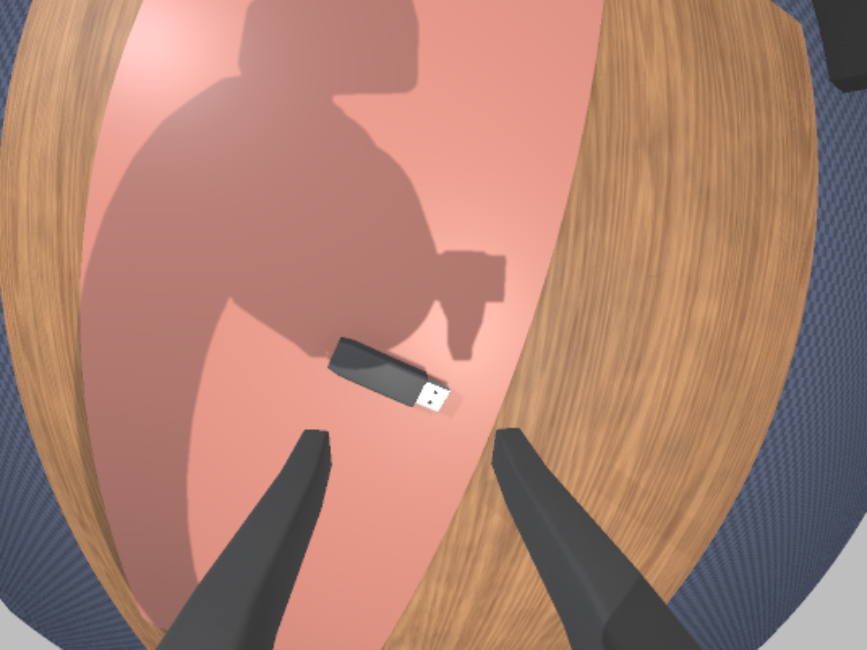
### Advance the TCP 67 mm along its approach direction: would it remain short of the plug? (yes/no)
no

### Still short of pixel (386, 229) after the jaws advance 100 mm straight ahead? (yes/no)
no

### Lining up with the plug — what's the left/right and up/down move for the gripper?
left 9 mm and up 4 mm

### In the wrist camera image, does the gripper need to move up or down to point straight at pixel (337, 315)?
up

### how do i move the hand so it points straight at pixel (666, 91), left/right and up/down
right 131 mm and up 141 mm

### aim check on pixel (386, 229), tolerance 30 mm
(yes/no)
no

### To get my fingers lined up with pixel (337, 315), which way and how far do I move sideways?
left 30 mm

